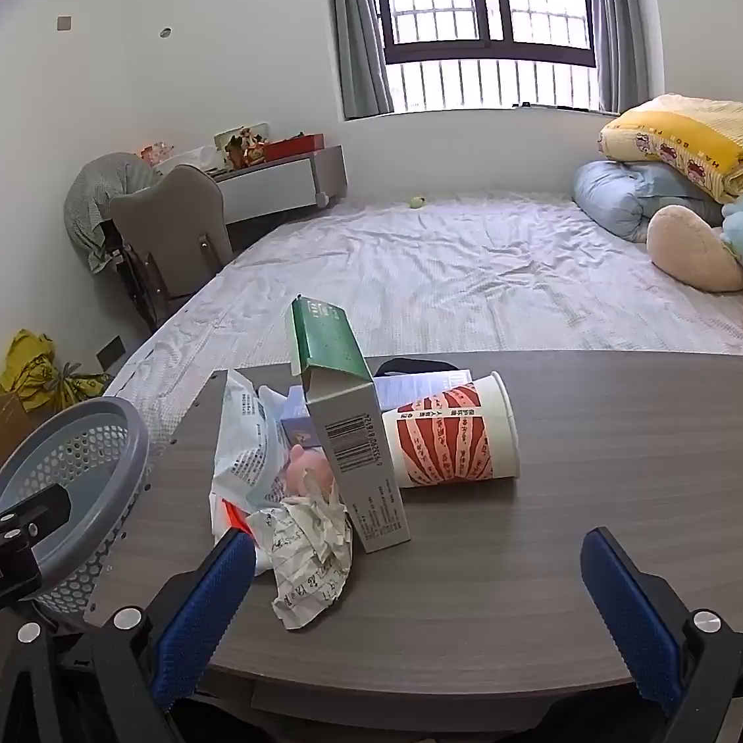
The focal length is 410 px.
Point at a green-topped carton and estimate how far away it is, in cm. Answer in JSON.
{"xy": [330, 365], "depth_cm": 16.2}
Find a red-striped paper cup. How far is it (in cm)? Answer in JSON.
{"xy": [450, 436], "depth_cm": 23.9}
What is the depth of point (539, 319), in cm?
63.6
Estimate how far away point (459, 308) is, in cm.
68.0
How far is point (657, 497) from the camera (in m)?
0.251
